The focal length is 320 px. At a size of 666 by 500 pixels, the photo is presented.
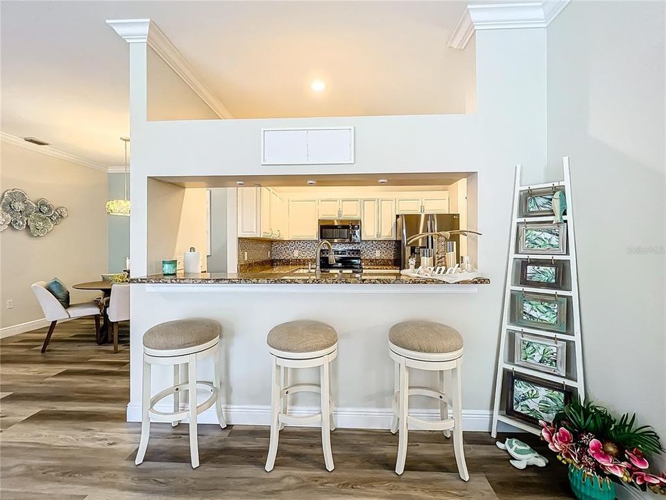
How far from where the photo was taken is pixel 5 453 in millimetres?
1989

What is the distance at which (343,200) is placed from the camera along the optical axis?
530 centimetres

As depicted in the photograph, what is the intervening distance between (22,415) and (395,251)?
188 inches

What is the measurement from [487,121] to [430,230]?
2.50 m

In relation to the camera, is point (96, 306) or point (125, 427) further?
point (96, 306)

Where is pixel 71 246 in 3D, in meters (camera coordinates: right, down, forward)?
(-4.28, -0.05, 5.25)

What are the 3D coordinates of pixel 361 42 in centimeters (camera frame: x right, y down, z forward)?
(21, -151, 232)

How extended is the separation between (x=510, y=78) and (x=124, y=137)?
4.65 meters

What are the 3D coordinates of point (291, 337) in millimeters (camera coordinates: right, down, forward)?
(-241, 505, 1840)

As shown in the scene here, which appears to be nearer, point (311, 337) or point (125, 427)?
point (311, 337)

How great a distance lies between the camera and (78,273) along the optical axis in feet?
17.6

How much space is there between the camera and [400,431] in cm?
177

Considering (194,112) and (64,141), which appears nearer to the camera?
(194,112)

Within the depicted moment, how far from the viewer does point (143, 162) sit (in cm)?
226

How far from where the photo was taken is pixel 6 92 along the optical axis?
10.4 feet

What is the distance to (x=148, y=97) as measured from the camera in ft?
7.52

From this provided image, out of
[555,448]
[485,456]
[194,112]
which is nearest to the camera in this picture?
[555,448]

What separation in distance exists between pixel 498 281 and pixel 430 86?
191cm

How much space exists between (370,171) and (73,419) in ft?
9.20

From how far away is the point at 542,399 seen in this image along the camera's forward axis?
1938 mm

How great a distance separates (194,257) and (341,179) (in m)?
1.27

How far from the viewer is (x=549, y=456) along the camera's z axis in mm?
1913

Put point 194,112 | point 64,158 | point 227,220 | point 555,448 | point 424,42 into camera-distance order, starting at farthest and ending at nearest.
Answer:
point 64,158
point 227,220
point 194,112
point 424,42
point 555,448
